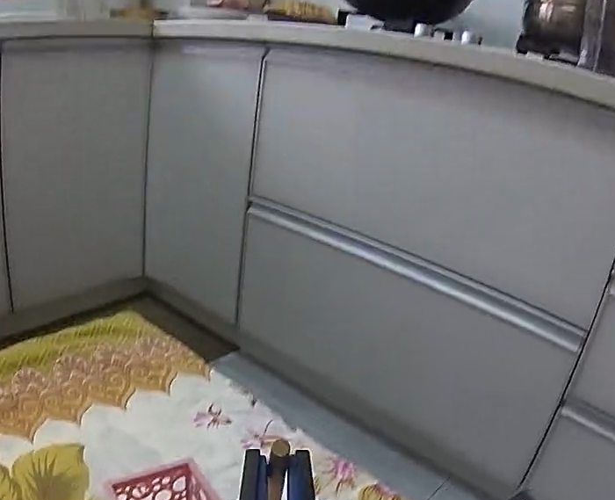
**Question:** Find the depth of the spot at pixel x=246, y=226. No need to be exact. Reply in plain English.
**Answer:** In this image, the depth of the spot at pixel x=246, y=226 is roughly 119 centimetres.

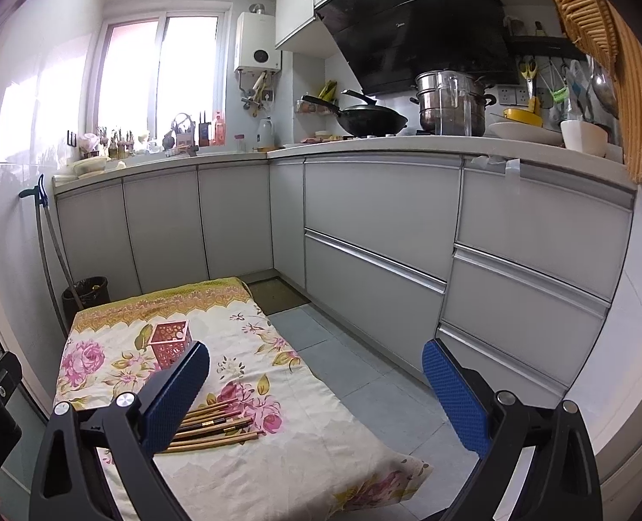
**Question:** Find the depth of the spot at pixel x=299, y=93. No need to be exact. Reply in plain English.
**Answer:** In this image, the depth of the spot at pixel x=299, y=93 is roughly 159 centimetres.

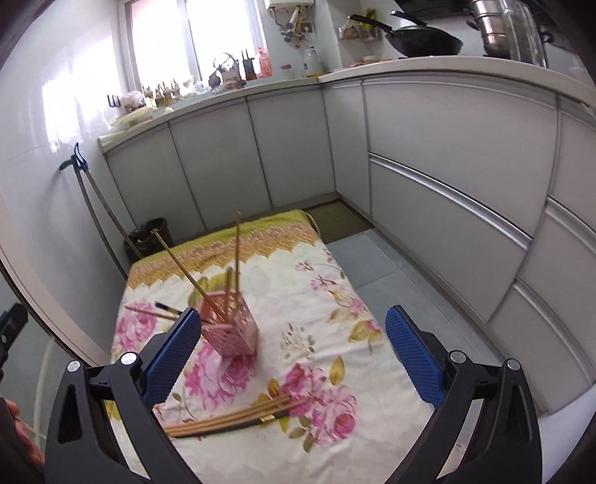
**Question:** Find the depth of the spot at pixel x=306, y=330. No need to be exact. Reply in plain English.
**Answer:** In this image, the depth of the spot at pixel x=306, y=330 is roughly 40 centimetres.

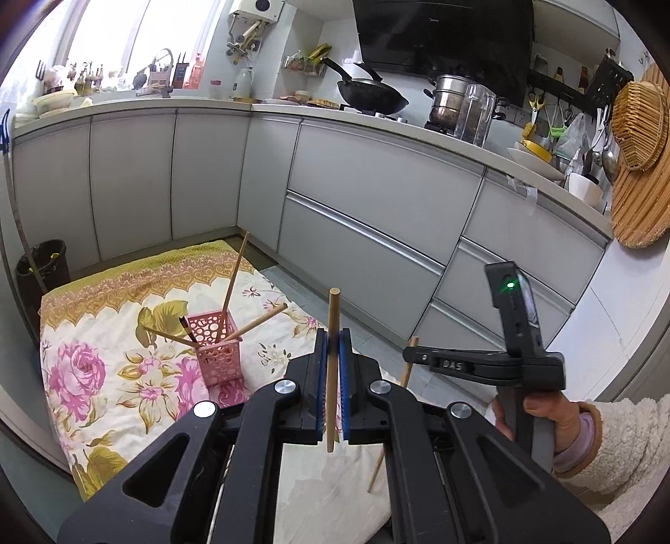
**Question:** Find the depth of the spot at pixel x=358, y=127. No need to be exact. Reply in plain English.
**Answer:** In this image, the depth of the spot at pixel x=358, y=127 is roughly 78 centimetres.

